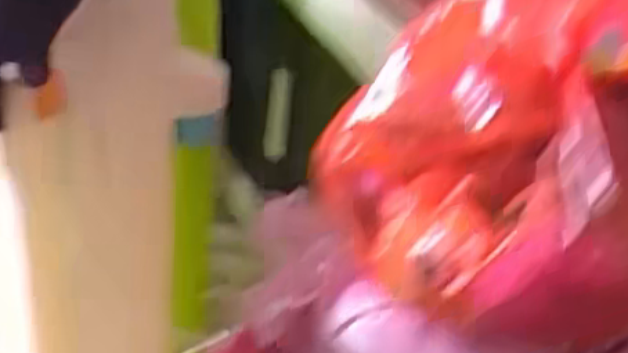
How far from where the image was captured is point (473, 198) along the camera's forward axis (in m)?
0.484

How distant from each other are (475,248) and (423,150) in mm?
72

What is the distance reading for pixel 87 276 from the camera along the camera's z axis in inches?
31.42

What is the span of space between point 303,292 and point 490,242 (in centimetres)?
15.6

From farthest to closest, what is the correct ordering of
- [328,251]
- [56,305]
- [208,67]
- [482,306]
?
[56,305]
[208,67]
[328,251]
[482,306]

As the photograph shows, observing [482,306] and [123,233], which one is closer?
[482,306]

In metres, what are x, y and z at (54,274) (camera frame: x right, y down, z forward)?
(-0.214, 0.081, 0.805)

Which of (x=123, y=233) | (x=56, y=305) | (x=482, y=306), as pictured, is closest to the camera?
(x=482, y=306)

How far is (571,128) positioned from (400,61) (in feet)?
0.358

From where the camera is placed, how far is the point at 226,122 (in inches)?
27.01

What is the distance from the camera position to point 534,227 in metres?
0.457

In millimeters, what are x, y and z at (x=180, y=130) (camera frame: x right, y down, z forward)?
(-89, -30, 662)

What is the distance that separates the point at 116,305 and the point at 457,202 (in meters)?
0.418

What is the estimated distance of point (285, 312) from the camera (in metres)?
0.596

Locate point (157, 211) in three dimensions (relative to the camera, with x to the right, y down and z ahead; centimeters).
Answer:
(-11.7, 2.6, 73.1)

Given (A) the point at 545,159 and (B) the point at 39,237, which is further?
(B) the point at 39,237

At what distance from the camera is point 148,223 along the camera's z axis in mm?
742

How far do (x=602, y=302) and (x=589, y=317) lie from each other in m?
0.017

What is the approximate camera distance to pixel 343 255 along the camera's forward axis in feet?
1.881

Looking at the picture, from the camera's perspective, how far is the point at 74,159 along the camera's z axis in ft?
2.261

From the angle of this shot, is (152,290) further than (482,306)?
Yes

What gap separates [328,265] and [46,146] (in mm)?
233

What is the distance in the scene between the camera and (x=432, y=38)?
1.766 ft
